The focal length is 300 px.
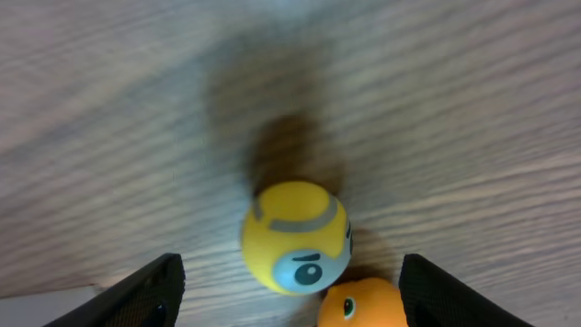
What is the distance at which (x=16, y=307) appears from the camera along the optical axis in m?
0.204

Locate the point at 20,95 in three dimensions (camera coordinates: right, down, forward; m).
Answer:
(-0.141, -0.035, 0.152)

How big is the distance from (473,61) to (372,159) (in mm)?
74

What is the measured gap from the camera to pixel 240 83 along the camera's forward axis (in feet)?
0.512

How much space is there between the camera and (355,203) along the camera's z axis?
0.618 ft

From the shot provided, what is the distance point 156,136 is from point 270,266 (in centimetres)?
9.5

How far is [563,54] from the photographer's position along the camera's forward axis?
16.0cm

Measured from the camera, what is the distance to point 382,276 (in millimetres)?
213

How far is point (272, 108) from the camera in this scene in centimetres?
16.2

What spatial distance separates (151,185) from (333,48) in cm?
12.9

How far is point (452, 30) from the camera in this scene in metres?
0.152

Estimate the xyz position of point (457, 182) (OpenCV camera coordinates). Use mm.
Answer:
(104, 12, 186)

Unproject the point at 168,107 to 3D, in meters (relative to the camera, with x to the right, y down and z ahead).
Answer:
(-0.065, -0.030, 0.159)

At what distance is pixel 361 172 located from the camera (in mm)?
180

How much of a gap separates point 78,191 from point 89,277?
66 mm

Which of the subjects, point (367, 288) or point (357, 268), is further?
point (357, 268)

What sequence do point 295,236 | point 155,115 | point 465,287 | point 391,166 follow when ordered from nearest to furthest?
point 465,287 → point 295,236 → point 155,115 → point 391,166

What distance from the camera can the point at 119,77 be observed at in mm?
151

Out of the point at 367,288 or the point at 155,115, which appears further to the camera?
the point at 367,288

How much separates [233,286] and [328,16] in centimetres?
18.0

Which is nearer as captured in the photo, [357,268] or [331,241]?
[331,241]

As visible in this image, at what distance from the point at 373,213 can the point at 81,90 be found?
0.181 metres

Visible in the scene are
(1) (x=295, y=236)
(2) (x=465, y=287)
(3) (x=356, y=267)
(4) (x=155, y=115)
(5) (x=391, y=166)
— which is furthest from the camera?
(3) (x=356, y=267)
